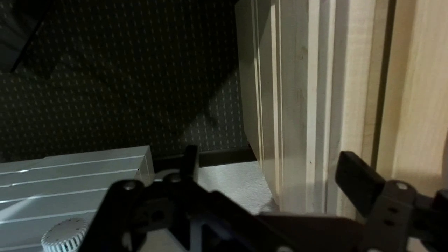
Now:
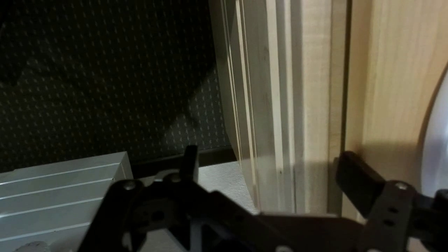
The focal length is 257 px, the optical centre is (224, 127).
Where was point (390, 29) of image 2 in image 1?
[429, 30]
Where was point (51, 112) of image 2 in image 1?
[79, 106]
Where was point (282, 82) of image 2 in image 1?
[320, 78]
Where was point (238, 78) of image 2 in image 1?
[266, 78]
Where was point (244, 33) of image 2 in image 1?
[278, 35]
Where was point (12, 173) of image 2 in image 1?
[43, 160]
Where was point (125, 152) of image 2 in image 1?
[148, 146]
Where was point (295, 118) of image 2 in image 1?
[332, 109]
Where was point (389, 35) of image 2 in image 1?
[428, 36]
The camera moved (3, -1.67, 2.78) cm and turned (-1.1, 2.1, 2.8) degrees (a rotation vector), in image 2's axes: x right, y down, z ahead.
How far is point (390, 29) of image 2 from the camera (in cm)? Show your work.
Match in image 1: (429, 30)
Lens distortion: small
Without the rotation = (429, 30) rotated by (1.1, -2.1, -2.8) degrees = (411, 18)
Parallax in x = 411 − 390 = 21 px
Pixels from centre = 411 − 224 = 187 px
Depth = (focal length × move right − pixels from centre × move ahead) / parallax = (257 × 3 − 187 × 2.78) / 21 = (771 − 519.86) / 21 = 251.14 / 21 = 12.0 cm
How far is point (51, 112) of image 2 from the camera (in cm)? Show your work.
Match in image 1: (79, 106)
Lens distortion: small
Without the rotation = (79, 106) rotated by (1.1, -2.1, -2.8) degrees = (65, 108)
Parallax in x = 65 − 51 = 14 px
Pixels from centre = 65 − 224 = -159 px
Depth = (focal length × move right − pixels from centre × move ahead) / parallax = (257 × 3 − (-159) × 2.78) / 14 = (771 − (-442.02)) / 14 = 1213.02 / 14 = 86.6 cm
